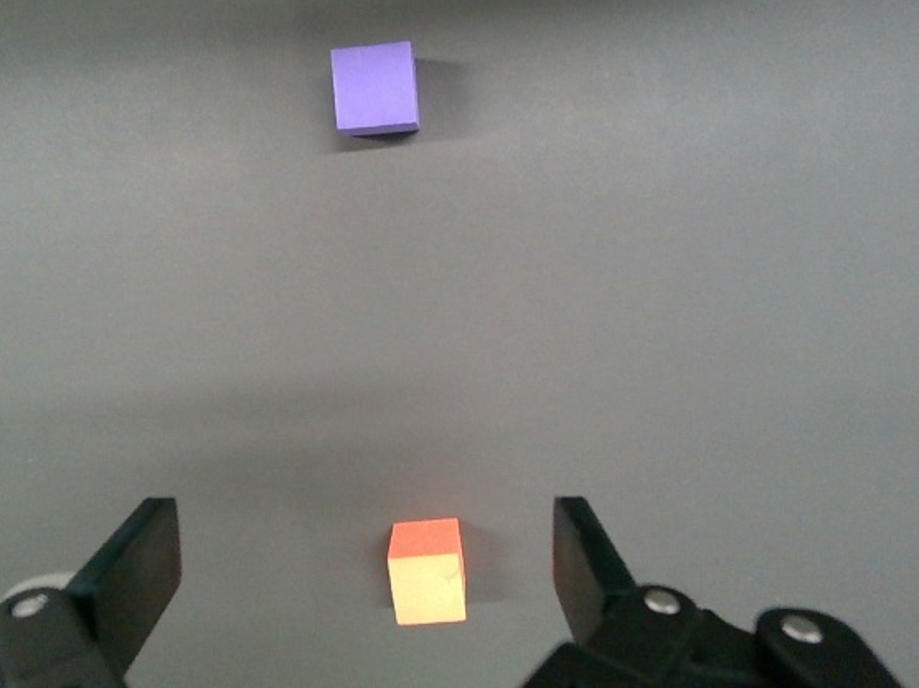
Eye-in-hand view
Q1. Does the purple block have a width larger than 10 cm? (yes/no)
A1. No.

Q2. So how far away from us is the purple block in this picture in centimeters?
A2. ~48.9 cm.

